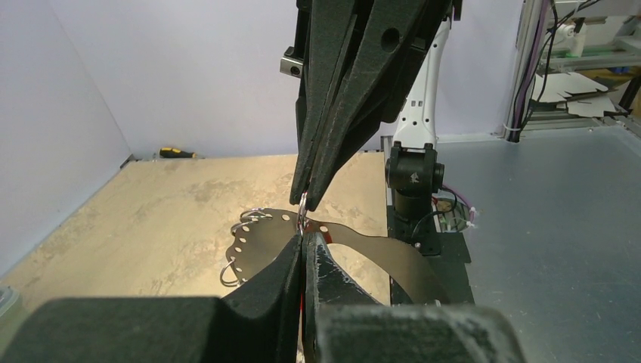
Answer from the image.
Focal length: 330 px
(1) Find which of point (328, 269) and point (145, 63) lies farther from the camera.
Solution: point (145, 63)
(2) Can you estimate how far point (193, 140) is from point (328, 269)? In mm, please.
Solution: approximately 904 mm
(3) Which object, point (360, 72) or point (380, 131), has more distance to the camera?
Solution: point (380, 131)
